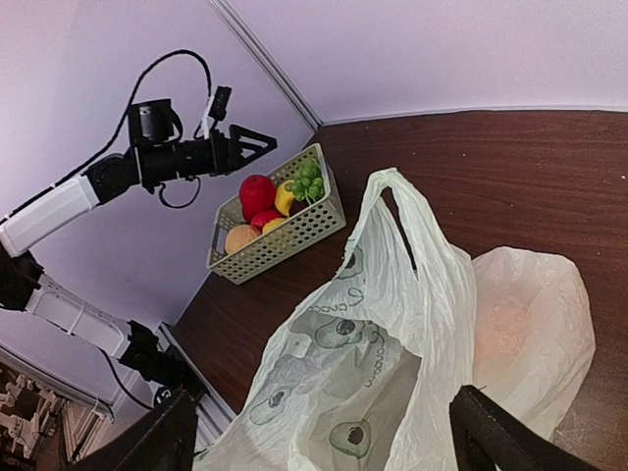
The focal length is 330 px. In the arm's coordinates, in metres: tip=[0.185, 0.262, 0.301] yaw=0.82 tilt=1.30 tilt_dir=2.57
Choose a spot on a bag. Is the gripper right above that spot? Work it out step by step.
Bag: pixel (360, 375)
Spot straight below the gripper: (415, 444)
Gap right in the picture ≈ -0.092 m
Gap up in the picture ≈ 0.109 m
Picture right, in the arm's axes = (cos(yaw), sin(yaw)) = (cos(0.82), sin(0.82)) = (0.682, 0.731)
Picture up, in the arm's axes = (-sin(yaw), cos(yaw)) = (-0.731, 0.682)
Move = gap right × picture right + gap up × picture up = -0.092 × (0.682, 0.731) + 0.109 × (-0.731, 0.682) = (-0.142, 0.007) m
New position = tip + move = (0.185, 0.262) + (-0.142, 0.007) = (0.043, 0.269) m
Length of the move = √((-0.142)² + 0.007²) = 0.142 m
Lined up (within 0.02 m)? 0.142 ≥ 0.02, so no
